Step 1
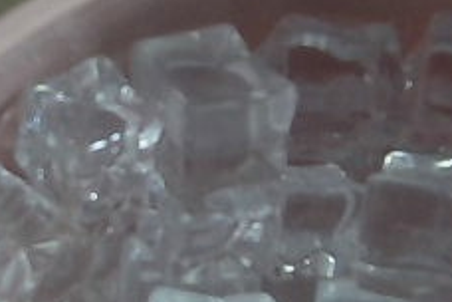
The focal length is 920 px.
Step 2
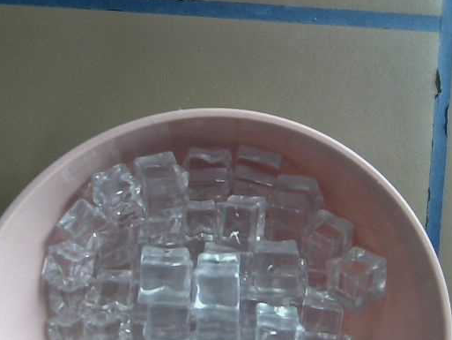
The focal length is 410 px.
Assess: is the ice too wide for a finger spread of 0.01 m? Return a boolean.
True
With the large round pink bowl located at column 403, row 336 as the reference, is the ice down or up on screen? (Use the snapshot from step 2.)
up
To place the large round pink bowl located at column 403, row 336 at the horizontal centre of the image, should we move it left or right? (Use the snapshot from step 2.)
left
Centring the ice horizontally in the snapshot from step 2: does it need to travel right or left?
left
